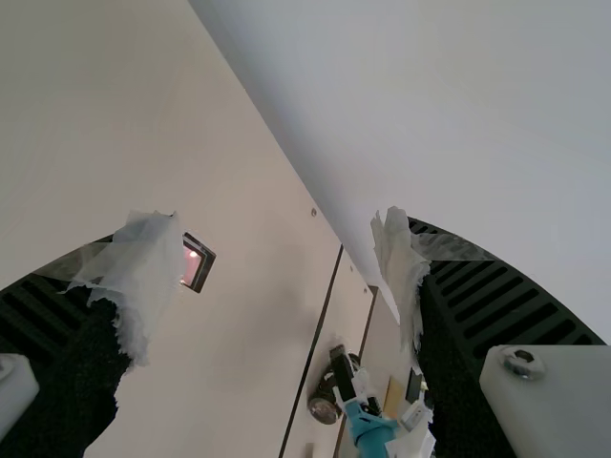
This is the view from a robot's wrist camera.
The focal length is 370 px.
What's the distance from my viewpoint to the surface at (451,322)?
3 inches.
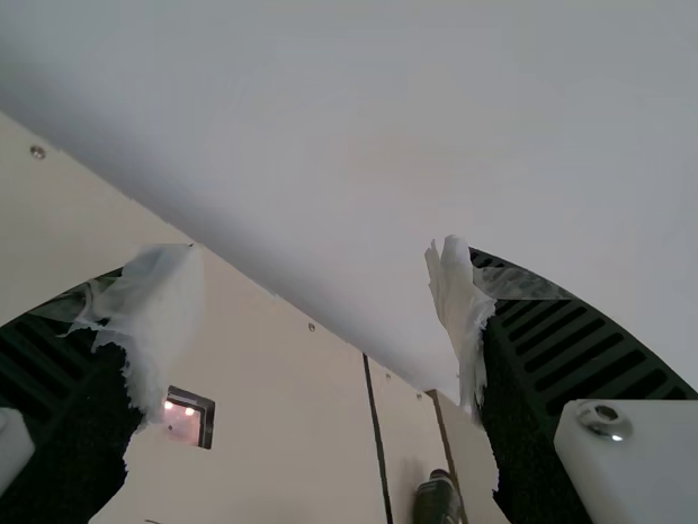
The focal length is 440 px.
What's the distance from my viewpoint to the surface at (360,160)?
22 inches.
